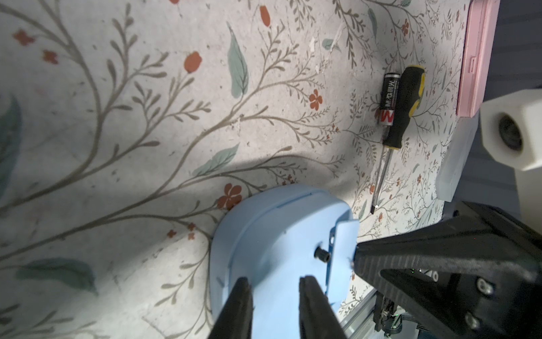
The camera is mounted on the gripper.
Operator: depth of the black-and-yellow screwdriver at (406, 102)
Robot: The black-and-yellow screwdriver at (406, 102) appears at a camera distance of 22.2 cm.
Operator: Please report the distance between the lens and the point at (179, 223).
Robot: The estimated depth of the point at (179, 223) from the camera is 10.8 cm.
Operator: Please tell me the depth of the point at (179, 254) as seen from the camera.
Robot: As far as I can tell, the point at (179, 254) is 11.1 cm from the camera.
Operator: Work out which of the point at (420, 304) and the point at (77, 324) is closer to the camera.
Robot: When the point at (420, 304) and the point at (77, 324) are compared by distance to the camera, the closer is the point at (77, 324).
